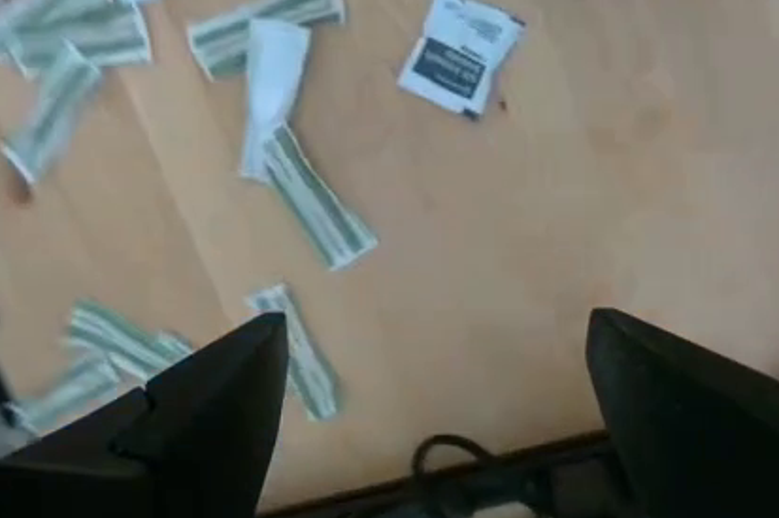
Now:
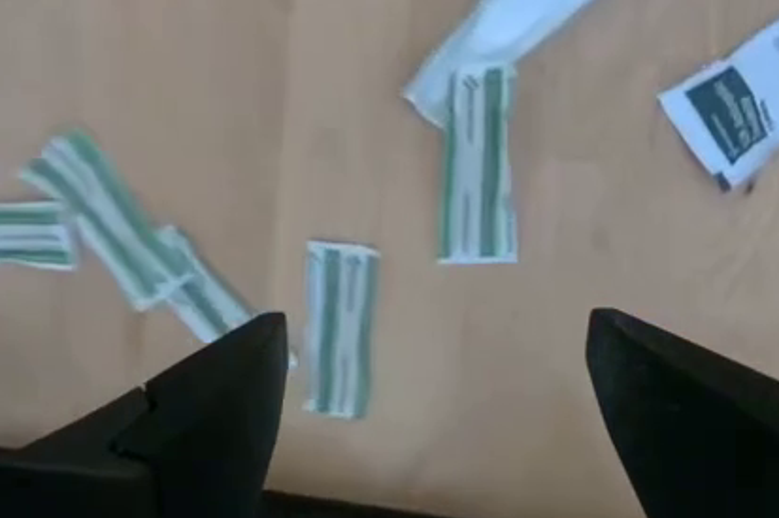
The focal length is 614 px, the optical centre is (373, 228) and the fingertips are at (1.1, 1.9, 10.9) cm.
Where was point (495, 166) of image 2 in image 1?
[319, 187]
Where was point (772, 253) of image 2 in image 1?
[549, 138]
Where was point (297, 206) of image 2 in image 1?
[223, 279]
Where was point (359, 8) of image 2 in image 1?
[188, 138]
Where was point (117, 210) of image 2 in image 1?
[128, 337]
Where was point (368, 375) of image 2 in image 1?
[335, 376]
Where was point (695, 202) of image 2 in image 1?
[466, 137]
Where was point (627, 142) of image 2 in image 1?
[395, 123]
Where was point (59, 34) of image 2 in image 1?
[49, 248]
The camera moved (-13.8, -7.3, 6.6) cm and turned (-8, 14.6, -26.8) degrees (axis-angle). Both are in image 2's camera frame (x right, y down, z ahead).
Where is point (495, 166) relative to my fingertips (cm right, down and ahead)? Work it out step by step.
Match in image 1: (319, 187)
Lens distortion: small
Corrected for the turn = (319, 187) rotated by (8, -14.6, 26.8) degrees = (204, 38)
Disparity in x = 204 - 495 = -291 px
Pixels from centre = 204 - 373 = -169 px
Depth = (focal length * move right - pixels from centre * move ahead) / disparity = (614 * (-13.8) - (-169) * 6.6) / (-291) = (-8473.2 - (-1115.4)) / (-291) = -7357.8 / (-291) = 25.3 cm
Right of the camera = (x - centre x) * depth / focal length = (495 - 373) * 25.3 / 614 = 5.0 cm
Down from the camera = (y - centre y) * depth / focal length = (166 - 228) * 25.3 / 614 = -2.6 cm
From the fingertips = (right, down, depth) - fingertips = (5.0, -2.6, 25.3) - (1.1, 1.9, 10.9) = (3.9, -4.5, 14.4) cm
Between the fingers? no
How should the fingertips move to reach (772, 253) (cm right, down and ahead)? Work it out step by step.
Match in image 1: (549, 138)
Lens distortion: small
Corrected for the turn = (549, 138) rotated by (8, -14.6, 26.8) degrees = (435, 110)
Disparity in x = 435 - 772 = -337 px
Pixels from centre = 435 - 373 = 62 px
Depth = (focal length * move right - pixels from centre * move ahead) / disparity = (614 * (-13.8) - 62 * 6.6) / (-337) = (-8473.2 - 409.2) / (-337) = -8882.4 / (-337) = 26.4 cm
Right of the camera = (x - centre x) * depth / focal length = (772 - 373) * 26.4 / 614 = 17.2 cm
Down from the camera = (y - centre y) * depth / focal length = (253 - 228) * 26.4 / 614 = 1.1 cm
From the fingertips = (right, down, depth) - fingertips = (17.2, 1.1, 26.4) - (1.1, 1.9, 10.9) = (16.1, -0.8, 15.5) cm
Between the fingers? no
